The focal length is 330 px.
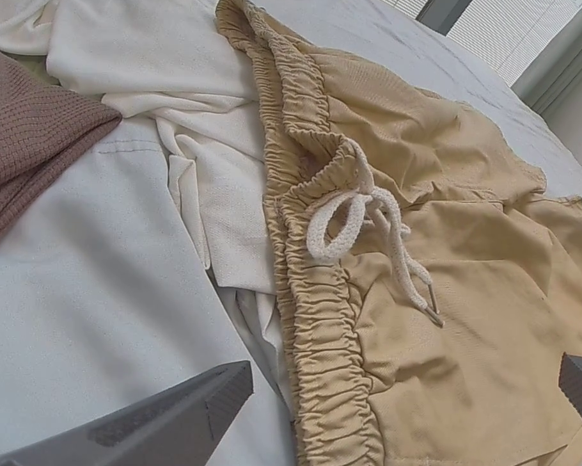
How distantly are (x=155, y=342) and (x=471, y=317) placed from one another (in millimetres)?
189

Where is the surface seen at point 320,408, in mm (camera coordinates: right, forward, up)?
(8, 116, -65)

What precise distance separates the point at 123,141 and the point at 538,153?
77.2cm

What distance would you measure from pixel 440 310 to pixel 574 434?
141mm

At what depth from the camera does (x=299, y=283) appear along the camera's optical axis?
13.8 cm

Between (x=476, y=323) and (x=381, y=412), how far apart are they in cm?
12.0

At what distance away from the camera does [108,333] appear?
0.108m

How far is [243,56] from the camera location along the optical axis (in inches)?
7.71

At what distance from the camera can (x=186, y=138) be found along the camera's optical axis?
155mm

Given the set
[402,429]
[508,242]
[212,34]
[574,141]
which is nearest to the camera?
[402,429]

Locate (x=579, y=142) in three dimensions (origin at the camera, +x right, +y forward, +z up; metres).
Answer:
(1.687, 1.418, 0.529)

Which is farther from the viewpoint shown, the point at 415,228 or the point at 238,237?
the point at 415,228

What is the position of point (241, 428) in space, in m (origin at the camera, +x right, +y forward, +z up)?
(-0.020, 0.111, -0.067)

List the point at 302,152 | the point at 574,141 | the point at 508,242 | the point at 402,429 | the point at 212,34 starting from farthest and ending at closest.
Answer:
1. the point at 574,141
2. the point at 508,242
3. the point at 212,34
4. the point at 302,152
5. the point at 402,429

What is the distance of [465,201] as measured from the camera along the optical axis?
259 mm

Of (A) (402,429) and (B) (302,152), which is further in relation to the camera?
(B) (302,152)

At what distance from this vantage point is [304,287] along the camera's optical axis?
13.8 centimetres

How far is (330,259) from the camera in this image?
0.136 m

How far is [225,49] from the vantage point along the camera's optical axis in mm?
193

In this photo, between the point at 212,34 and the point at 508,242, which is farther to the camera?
the point at 508,242

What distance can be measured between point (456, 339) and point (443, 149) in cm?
20.9

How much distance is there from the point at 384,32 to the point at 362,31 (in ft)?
0.386

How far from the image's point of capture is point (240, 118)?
0.175m
